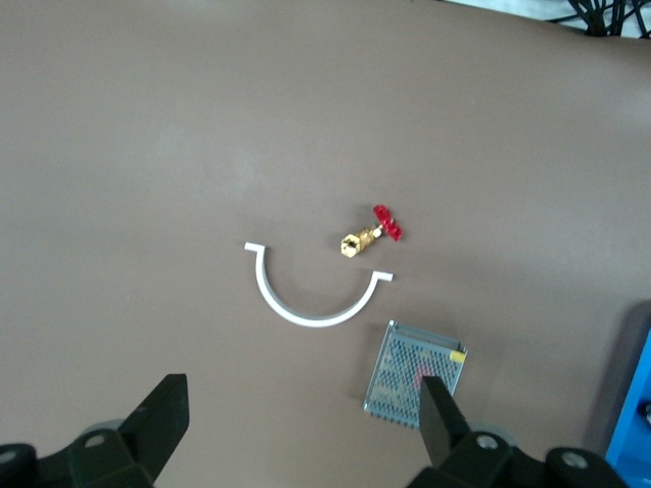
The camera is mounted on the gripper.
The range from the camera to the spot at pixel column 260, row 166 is 21 inches.
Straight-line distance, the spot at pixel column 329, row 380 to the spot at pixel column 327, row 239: 8 inches.
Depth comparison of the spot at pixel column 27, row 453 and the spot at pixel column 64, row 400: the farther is the spot at pixel column 64, row 400.
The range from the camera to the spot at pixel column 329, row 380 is 22 inches.
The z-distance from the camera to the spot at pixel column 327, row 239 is 21 inches.
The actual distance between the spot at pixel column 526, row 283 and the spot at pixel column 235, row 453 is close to 19 inches.
